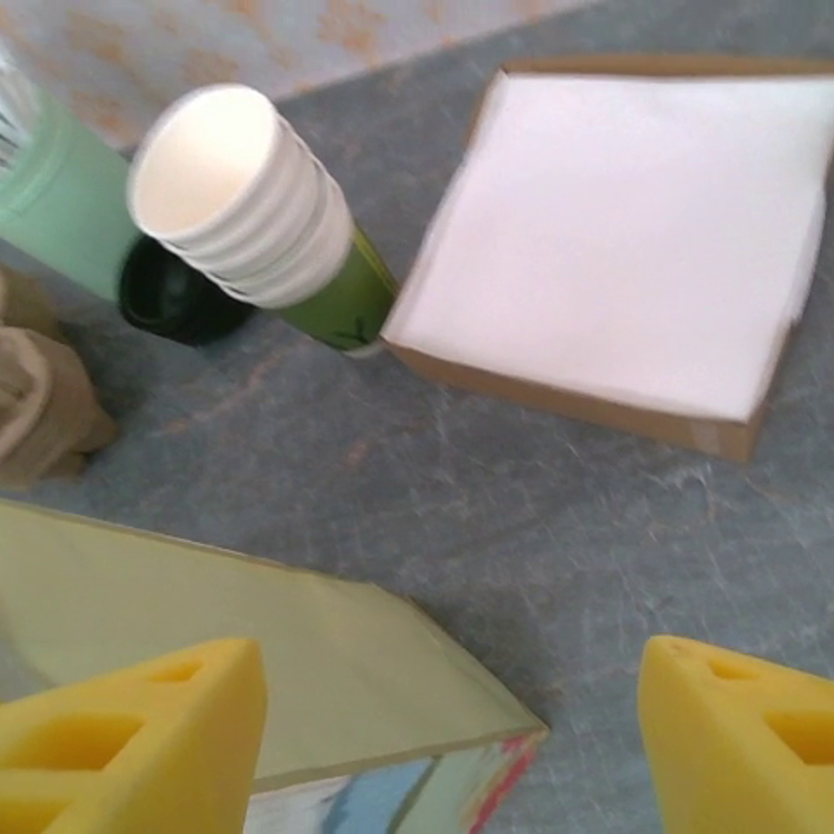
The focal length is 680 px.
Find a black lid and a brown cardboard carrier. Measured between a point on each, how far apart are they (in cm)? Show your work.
Black lid: pixel (169, 299), depth ≈ 51.3 cm
Brown cardboard carrier: pixel (721, 438), depth ≈ 32.8 cm
Offset in the image plane ≈ 35.7 cm
Depth offset = 51.3 - 32.8 = 18.5 cm
Total distance = √(offset in the image plane² + depth offset²) = √(35.7² + 18.5²) = 40.2 cm
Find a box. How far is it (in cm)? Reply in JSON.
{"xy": [393, 734], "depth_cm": 21.6}
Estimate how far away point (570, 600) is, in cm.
36.1
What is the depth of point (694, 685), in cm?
7.5
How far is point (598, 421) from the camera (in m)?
0.377
